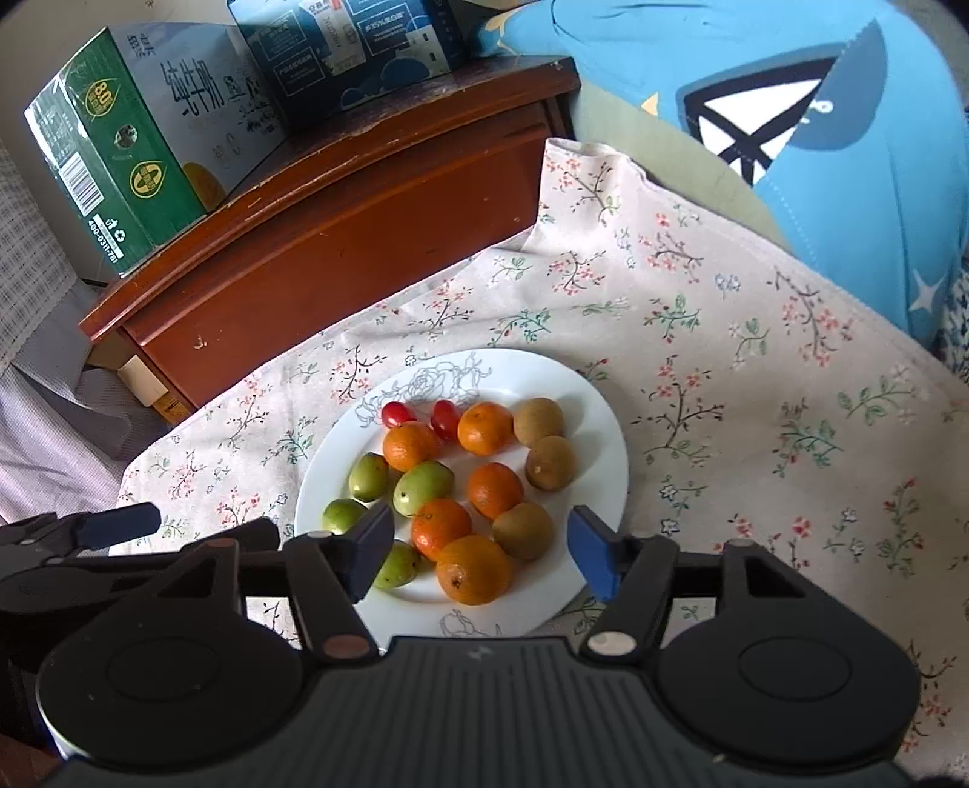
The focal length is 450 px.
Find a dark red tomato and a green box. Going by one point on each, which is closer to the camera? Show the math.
Dark red tomato: at (446, 414), depth ≈ 27.9 cm
Green box: at (159, 116), depth ≈ 22.4 cm
Depths: 22.4 < 27.9
Closer: green box
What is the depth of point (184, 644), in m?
0.048
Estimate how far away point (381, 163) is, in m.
0.315
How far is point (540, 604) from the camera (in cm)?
19.4
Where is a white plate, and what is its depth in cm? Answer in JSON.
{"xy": [499, 376], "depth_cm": 30.1}
